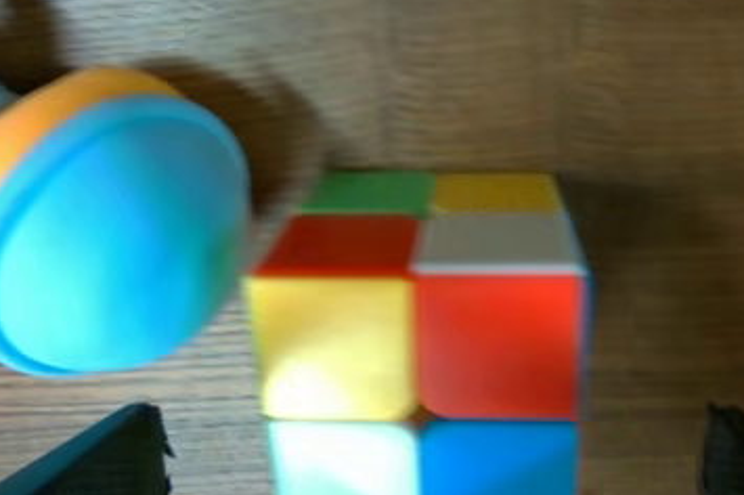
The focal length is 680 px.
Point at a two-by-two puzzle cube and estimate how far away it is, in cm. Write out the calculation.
Location: (420, 288)
Edges: (259, 353), (582, 359)
Size in pixels = sqrt((582 - 259)**2 + (359 - 353)**2) = 323 px
True size ~ 4.8 cm
Depth = focal length * true size / size in pixels = 680 * 4.8 / 323 = 10.1 cm
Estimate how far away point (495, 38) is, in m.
0.133
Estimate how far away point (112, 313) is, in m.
0.108
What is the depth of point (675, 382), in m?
0.156
